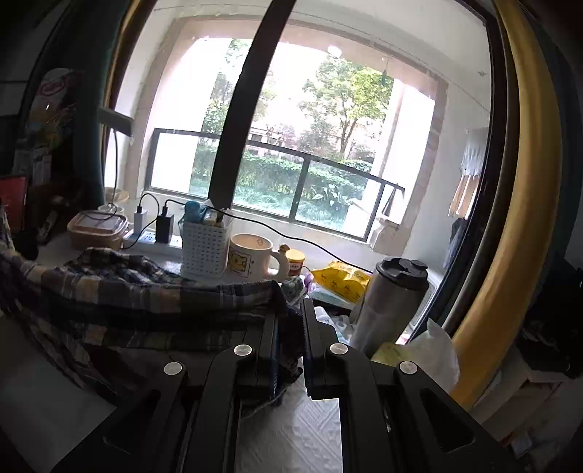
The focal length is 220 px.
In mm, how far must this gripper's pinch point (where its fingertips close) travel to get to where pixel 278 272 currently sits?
347

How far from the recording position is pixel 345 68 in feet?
5.08

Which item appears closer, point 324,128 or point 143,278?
point 143,278

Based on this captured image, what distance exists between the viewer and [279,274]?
0.48 meters

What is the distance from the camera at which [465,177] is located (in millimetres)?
1184

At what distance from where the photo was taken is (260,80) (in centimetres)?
42.9

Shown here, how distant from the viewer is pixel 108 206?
1.553 feet

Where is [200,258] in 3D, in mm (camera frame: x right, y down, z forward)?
(-182, 17, 435)

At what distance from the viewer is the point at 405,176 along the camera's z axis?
1892 mm

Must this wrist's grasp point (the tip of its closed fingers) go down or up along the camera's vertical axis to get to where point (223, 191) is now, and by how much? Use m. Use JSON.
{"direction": "up", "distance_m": 0.182}

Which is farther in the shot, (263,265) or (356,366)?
(263,265)

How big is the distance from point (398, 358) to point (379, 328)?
5.4cm

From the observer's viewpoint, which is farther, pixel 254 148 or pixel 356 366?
pixel 254 148

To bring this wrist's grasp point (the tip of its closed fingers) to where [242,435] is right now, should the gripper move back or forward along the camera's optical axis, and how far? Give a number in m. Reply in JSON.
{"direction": "forward", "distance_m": 0.042}

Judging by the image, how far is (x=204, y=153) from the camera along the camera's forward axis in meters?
1.81

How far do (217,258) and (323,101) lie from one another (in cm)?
190.0

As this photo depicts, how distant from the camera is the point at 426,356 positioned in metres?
0.24

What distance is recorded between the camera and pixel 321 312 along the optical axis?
37.1 cm

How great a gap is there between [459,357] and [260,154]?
195.6 cm

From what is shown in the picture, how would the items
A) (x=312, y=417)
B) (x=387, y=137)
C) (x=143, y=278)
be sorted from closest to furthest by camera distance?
(x=312, y=417), (x=143, y=278), (x=387, y=137)

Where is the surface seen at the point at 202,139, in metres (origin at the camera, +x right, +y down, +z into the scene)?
(-0.793, -1.004, 1.753)

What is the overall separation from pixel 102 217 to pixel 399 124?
2303 mm

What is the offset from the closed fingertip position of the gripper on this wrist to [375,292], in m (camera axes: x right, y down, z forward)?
(0.118, 0.022, 0.160)

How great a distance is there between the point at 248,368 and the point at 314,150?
2.03 m

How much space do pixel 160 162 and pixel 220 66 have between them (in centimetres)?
108.6

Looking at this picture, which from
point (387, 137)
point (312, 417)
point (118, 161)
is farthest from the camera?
point (387, 137)

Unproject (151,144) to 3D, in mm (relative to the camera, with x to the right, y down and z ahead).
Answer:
(-1322, -1013, 1686)
